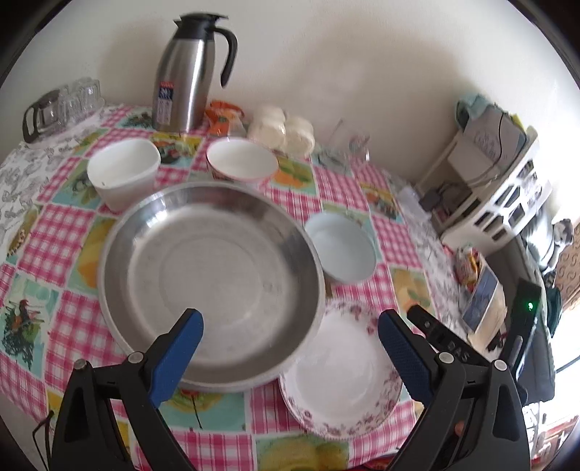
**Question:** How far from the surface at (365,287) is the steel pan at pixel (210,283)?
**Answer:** 235 millimetres.

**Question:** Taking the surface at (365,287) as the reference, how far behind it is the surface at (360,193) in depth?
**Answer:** 153 millimetres.

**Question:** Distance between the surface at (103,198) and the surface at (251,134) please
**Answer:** 307 millimetres.

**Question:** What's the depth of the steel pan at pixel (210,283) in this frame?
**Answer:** 224 millimetres.

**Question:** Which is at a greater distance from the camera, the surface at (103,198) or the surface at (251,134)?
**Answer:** The surface at (251,134).

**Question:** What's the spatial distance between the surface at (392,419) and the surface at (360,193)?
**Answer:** 459 millimetres.

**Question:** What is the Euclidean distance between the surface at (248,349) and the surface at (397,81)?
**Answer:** 700 millimetres.

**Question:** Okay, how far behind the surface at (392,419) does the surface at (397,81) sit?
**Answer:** 214 millimetres.

